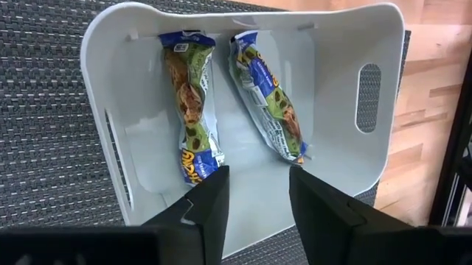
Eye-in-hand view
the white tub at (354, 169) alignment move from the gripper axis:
9.1 cm to the right, then 4.4 cm down
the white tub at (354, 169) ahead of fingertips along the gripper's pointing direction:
8.8 cm
